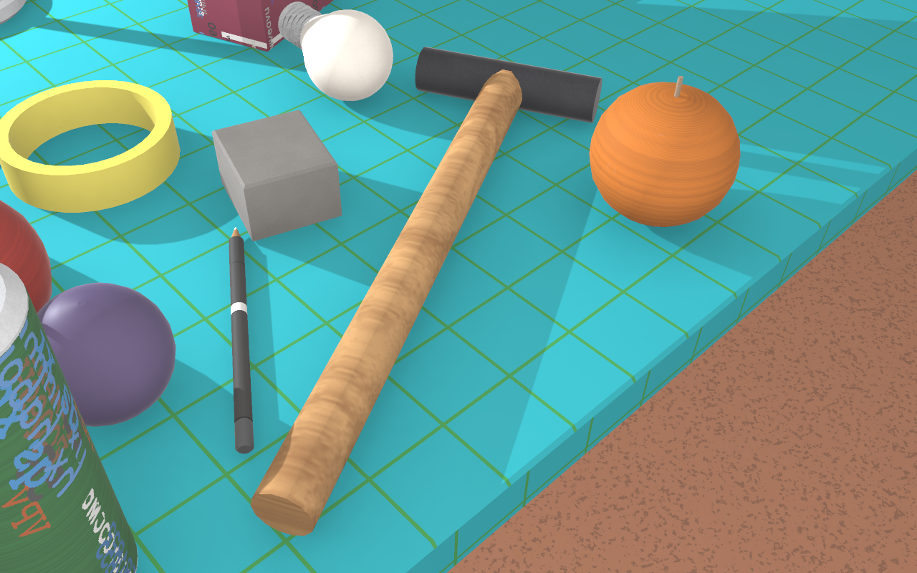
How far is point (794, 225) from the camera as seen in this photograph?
0.466m

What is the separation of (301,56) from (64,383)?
37.4cm

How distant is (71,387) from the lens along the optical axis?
32.5cm

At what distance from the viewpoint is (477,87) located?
529 mm

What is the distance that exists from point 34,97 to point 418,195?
0.223 m

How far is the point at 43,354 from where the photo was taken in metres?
0.236

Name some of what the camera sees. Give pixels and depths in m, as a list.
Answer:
- ball (109,349): 0.326 m

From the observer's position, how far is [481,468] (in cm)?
35.0

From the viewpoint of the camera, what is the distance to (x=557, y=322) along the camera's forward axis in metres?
0.410

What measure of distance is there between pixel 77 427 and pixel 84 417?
3.22 inches

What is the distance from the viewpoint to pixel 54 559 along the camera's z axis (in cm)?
26.4

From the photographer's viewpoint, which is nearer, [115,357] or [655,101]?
[115,357]

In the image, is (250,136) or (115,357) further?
(250,136)

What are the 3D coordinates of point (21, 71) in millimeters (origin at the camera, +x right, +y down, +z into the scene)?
(-277, -136, 559)

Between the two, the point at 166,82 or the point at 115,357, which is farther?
the point at 166,82

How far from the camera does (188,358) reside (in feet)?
1.273

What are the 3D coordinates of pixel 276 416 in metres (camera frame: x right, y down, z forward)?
(-0.075, 0.054, 0.366)

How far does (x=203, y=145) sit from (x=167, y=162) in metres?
0.032
